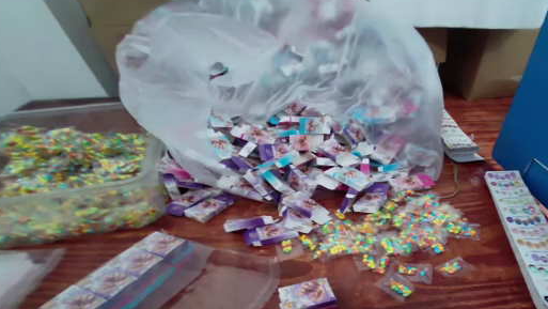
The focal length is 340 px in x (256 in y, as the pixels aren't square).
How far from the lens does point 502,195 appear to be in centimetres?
50.0

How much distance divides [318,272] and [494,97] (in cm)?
97.6

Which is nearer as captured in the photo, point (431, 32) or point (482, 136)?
point (482, 136)

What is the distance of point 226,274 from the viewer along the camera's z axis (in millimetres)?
462

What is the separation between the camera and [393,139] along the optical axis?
61.0 cm

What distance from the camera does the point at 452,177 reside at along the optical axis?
618 millimetres

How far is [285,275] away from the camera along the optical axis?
0.448 meters

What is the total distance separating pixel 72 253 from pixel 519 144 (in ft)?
2.588

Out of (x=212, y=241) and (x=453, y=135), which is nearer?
(x=212, y=241)

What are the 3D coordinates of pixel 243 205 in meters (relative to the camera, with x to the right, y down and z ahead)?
(-0.056, 0.125, 0.633)

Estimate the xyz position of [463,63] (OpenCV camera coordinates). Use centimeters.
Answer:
(55.6, -35.6, 99.4)

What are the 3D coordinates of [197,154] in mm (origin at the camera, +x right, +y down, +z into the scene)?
(-123, 6, 625)

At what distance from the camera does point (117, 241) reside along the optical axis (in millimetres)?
585

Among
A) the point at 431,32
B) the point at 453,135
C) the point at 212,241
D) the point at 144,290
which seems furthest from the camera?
the point at 431,32

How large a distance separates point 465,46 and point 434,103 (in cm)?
49.1

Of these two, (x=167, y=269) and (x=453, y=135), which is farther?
(x=453, y=135)

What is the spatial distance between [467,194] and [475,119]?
0.455 m

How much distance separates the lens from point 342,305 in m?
0.377

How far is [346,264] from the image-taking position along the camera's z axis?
43.7 cm

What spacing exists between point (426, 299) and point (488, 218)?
0.777 ft

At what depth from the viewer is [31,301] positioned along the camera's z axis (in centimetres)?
46.9

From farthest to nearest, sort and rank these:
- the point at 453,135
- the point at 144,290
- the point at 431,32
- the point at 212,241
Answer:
1. the point at 431,32
2. the point at 453,135
3. the point at 212,241
4. the point at 144,290

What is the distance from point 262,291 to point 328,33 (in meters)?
0.674
